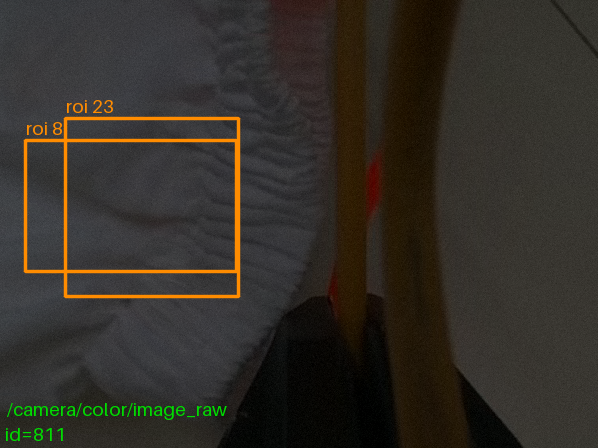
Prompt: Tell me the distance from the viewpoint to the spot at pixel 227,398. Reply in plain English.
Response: 8.9 centimeters or so.

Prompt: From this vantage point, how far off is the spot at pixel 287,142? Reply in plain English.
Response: Depth: 9.4 centimeters.

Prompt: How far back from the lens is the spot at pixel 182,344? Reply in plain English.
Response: Depth: 9.2 centimeters.

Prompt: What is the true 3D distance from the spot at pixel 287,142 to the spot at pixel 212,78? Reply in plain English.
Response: Somewhere around 1.9 centimeters.

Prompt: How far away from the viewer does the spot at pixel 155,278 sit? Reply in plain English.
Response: 9.8 centimeters.

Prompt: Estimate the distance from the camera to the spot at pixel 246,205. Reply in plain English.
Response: It's 9.5 centimeters away.

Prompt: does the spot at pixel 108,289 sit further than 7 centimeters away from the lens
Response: Yes.

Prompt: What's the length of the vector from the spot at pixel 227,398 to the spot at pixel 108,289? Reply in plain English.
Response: 2.7 centimeters or so.

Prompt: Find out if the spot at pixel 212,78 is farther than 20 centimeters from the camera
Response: No.

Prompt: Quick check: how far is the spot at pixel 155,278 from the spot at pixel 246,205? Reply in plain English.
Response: Straight line: 1.9 centimeters.

